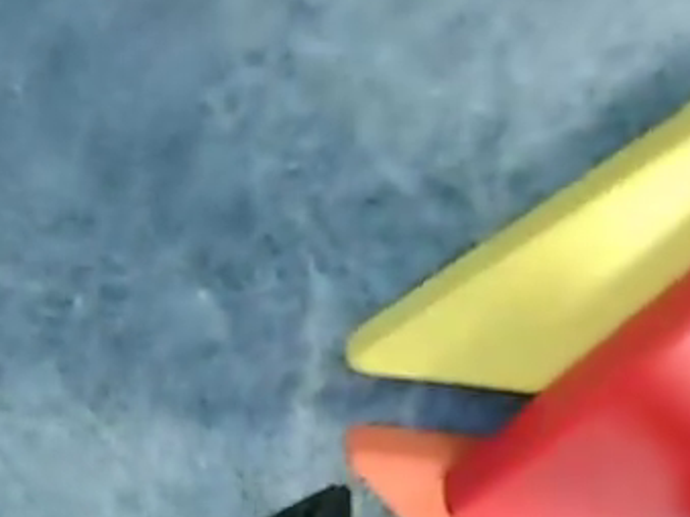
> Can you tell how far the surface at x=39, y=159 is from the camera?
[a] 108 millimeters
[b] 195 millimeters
[a] 108 millimeters
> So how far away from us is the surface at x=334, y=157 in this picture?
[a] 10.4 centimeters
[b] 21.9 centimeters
[a] 10.4 centimeters
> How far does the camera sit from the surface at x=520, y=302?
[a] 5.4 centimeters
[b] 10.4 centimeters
[b] 10.4 centimeters
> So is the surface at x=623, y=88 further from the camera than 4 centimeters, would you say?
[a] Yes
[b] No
[a] Yes
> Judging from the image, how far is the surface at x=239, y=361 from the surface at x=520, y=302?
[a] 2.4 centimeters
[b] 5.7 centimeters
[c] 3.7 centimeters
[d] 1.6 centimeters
[c] 3.7 centimeters
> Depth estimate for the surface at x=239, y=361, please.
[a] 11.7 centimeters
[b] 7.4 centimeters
[a] 11.7 centimeters
